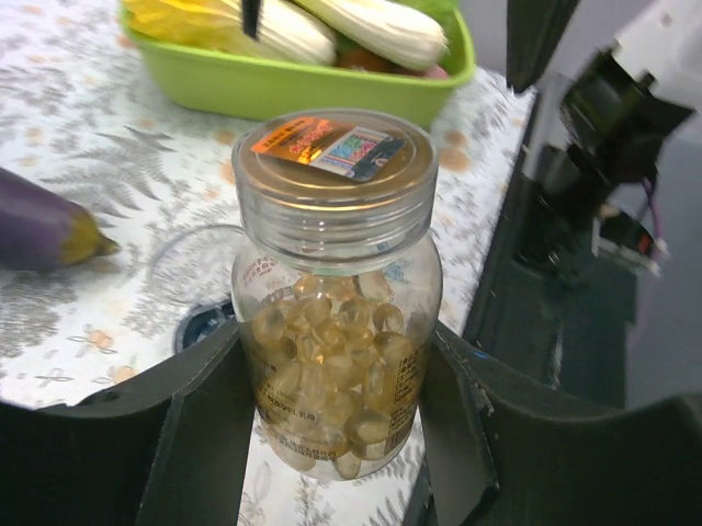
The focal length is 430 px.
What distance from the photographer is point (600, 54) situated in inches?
13.52

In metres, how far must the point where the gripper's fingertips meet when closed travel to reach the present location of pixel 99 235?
0.234

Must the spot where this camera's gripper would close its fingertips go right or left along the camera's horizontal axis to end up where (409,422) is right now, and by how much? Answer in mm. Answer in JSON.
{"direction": "right", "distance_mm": 20}

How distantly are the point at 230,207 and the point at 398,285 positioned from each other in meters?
0.319

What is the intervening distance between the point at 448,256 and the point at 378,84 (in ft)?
0.560

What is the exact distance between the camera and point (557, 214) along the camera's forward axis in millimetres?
424

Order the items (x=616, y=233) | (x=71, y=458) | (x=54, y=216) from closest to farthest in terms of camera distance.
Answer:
(x=71, y=458) → (x=54, y=216) → (x=616, y=233)

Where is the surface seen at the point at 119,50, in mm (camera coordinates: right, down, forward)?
(-261, -252, 497)

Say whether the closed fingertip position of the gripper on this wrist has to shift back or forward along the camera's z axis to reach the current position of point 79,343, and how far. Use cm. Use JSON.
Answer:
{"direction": "forward", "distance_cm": 13.6}

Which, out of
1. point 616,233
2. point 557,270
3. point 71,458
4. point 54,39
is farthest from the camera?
point 54,39

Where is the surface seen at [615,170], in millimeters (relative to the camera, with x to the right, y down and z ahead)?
(226, -80, 352)

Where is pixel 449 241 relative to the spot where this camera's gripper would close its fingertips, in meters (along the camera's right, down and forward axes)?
(0.099, -0.041, 0.244)

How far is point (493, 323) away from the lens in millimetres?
349

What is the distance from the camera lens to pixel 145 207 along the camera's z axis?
1.190 feet

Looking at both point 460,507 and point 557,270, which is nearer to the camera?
point 460,507

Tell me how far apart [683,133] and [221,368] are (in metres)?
0.729

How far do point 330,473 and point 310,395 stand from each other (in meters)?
0.040

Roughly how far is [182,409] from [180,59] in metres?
0.388

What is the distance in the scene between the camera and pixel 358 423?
0.341 feet

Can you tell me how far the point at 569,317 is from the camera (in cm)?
36.3

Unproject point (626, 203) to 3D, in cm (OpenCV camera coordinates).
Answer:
(31.4, -7.0, 47.0)

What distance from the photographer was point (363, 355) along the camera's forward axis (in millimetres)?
89

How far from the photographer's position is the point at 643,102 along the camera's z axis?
0.312 m

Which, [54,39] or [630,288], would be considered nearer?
[630,288]

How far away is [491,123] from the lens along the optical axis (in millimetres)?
526

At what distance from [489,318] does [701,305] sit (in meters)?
0.219

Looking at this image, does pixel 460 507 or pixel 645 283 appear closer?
pixel 460 507
